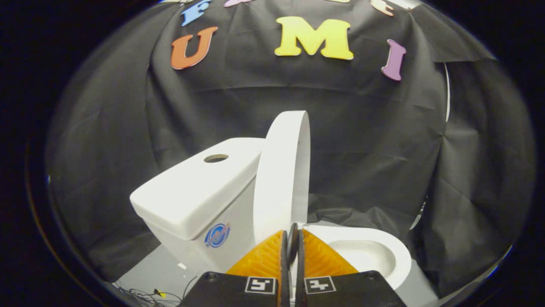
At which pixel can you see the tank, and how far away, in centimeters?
[195,196], 17.4 centimeters

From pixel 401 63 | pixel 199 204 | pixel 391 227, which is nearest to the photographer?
pixel 199 204

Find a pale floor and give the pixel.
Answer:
[151,278]

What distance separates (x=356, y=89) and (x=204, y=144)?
95.9 cm

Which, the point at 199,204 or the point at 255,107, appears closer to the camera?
the point at 199,204

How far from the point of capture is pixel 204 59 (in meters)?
0.75

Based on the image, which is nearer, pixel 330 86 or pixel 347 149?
pixel 330 86

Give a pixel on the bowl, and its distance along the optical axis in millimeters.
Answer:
[371, 252], 374 millimeters

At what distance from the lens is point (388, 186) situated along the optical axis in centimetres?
88.8

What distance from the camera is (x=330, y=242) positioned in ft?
1.32

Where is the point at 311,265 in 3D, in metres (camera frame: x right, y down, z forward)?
(0.021, 0.077, 0.075)

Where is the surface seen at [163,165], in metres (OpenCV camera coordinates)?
(-0.851, 0.079, 1.064)

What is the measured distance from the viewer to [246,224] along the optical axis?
276 mm

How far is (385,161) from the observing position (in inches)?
34.09

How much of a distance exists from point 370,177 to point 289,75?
2.847 ft

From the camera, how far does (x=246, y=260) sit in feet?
0.28

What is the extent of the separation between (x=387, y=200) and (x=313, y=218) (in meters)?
0.57

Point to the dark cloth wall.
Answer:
(371, 134)

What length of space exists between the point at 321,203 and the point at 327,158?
0.41m

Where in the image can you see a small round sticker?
(217, 235)

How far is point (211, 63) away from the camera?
759mm

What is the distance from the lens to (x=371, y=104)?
745 mm
